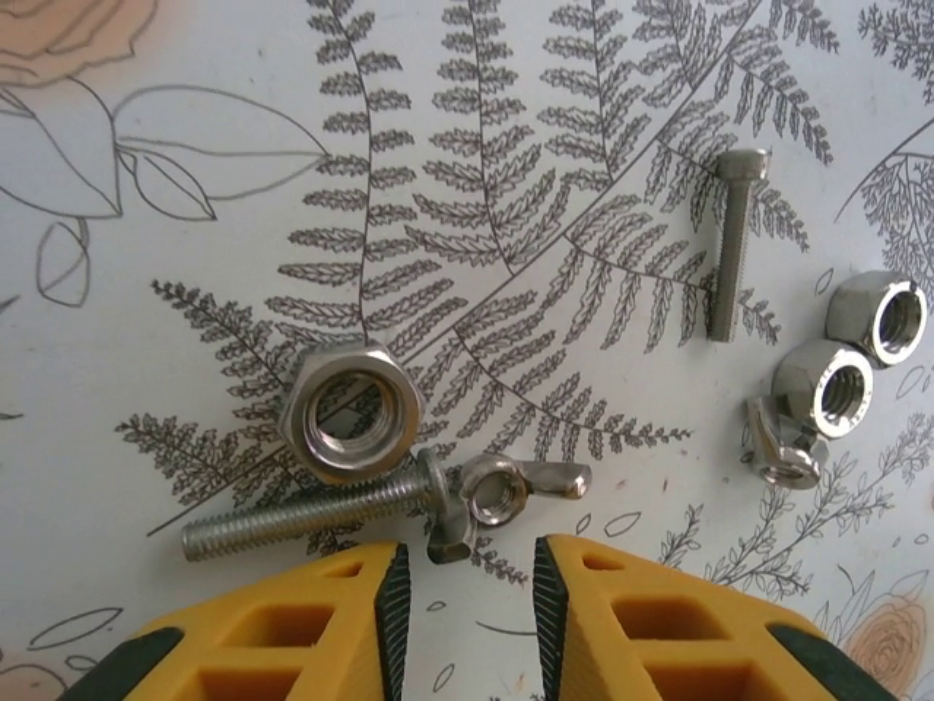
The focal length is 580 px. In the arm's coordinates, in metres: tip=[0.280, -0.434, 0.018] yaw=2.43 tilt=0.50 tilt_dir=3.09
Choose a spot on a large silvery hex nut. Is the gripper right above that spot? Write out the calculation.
Large silvery hex nut: at (877, 313)
Spot straight below the gripper: (457, 548)
Offset right in the image ≈ 0.088 m
Offset up in the image ≈ 0.037 m
Image right, in the arm's axes = (cos(yaw), sin(yaw)) = (cos(2.43), sin(2.43)) = (-0.757, 0.653)
Image up, in the arm's axes = (-sin(yaw), cos(yaw)) = (-0.653, -0.757)
Move = offset right × image right + offset up × image up = 0.088 × (-0.757, 0.653) + 0.037 × (-0.653, -0.757) = (-0.091, 0.029) m
Goal = tip + move = (0.280, -0.434) + (-0.091, 0.029) = (0.189, -0.405) m
Length of the move = √((-0.091)² + 0.029²) = 0.096 m
Lined up (within 0.02 m)? 0.096 ≥ 0.02, so no
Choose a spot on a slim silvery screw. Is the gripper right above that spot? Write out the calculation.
Slim silvery screw: at (745, 167)
Spot straight below the gripper: (457, 548)
Offset right in the image ≈ 0.052 m
Offset up in the image ≈ 0.065 m
Image right, in the arm's axes = (cos(yaw), sin(yaw)) = (cos(2.43), sin(2.43)) = (-0.757, 0.653)
Image up, in the arm's axes = (-sin(yaw), cos(yaw)) = (-0.653, -0.757)
Move = offset right × image right + offset up × image up = 0.052 × (-0.757, 0.653) + 0.065 × (-0.653, -0.757) = (-0.082, -0.015) m
Goal = tip + move = (0.280, -0.434) + (-0.082, -0.015) = (0.198, -0.449) m
Length of the move = √((-0.082)² + (-0.015)²) = 0.083 m
Lined up (within 0.02 m)? 0.083 ≥ 0.02, so no
